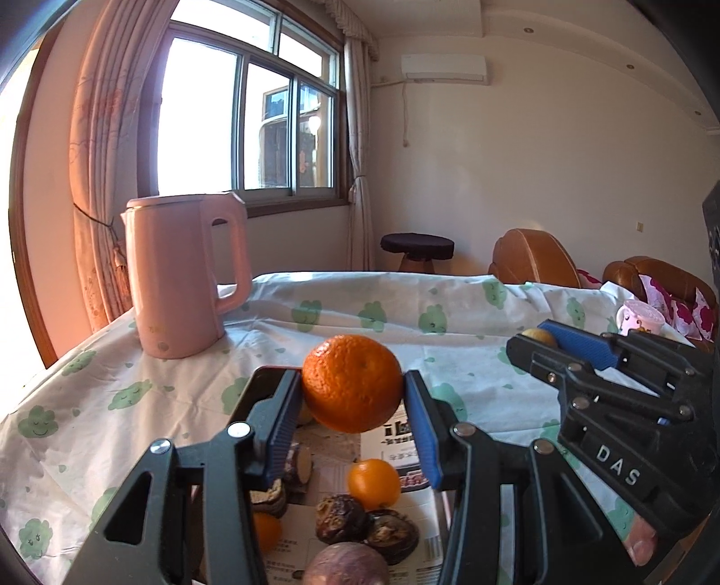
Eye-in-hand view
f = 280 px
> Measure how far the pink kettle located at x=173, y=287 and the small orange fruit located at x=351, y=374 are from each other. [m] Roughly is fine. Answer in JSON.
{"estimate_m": 0.30}
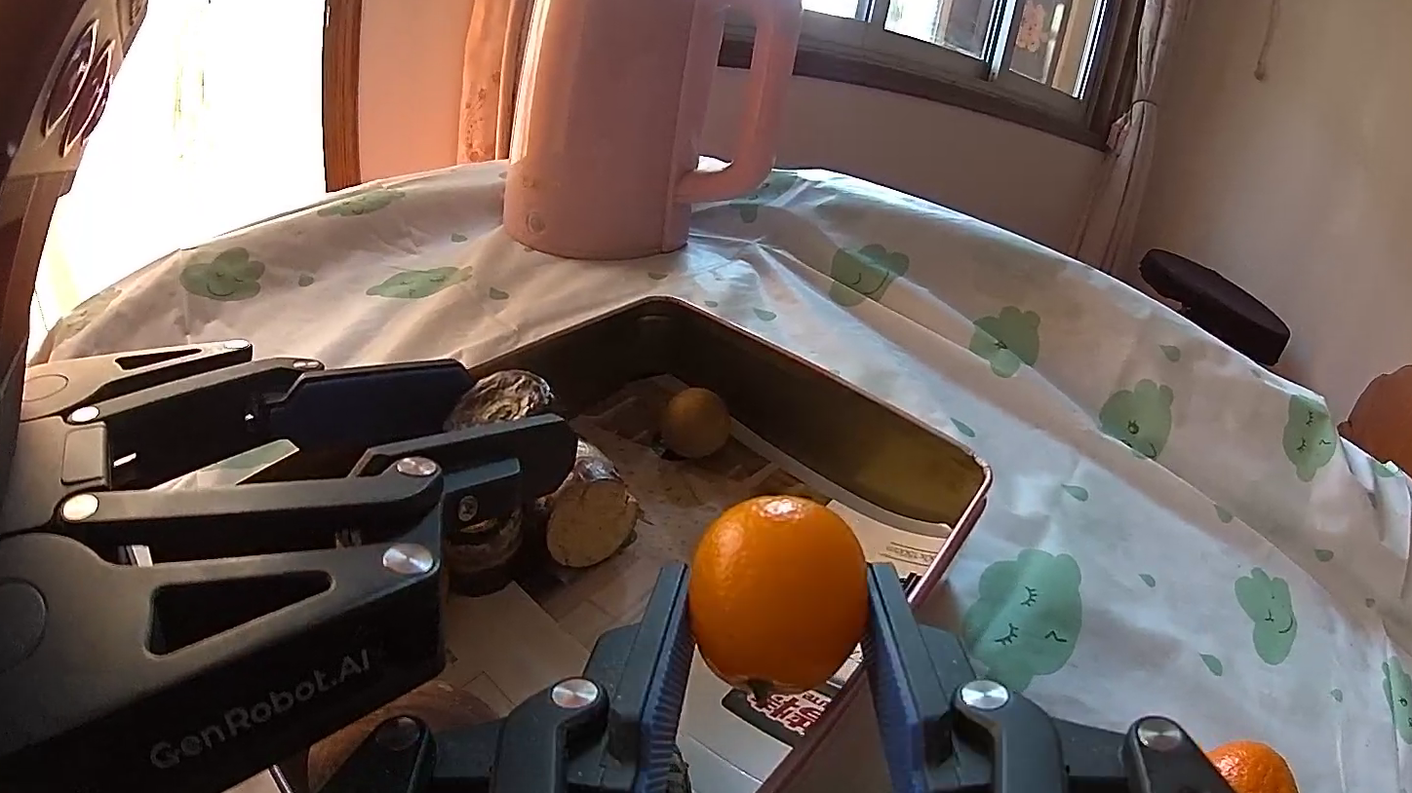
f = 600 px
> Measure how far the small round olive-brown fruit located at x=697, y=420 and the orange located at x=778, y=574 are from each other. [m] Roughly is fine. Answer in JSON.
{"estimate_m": 0.12}
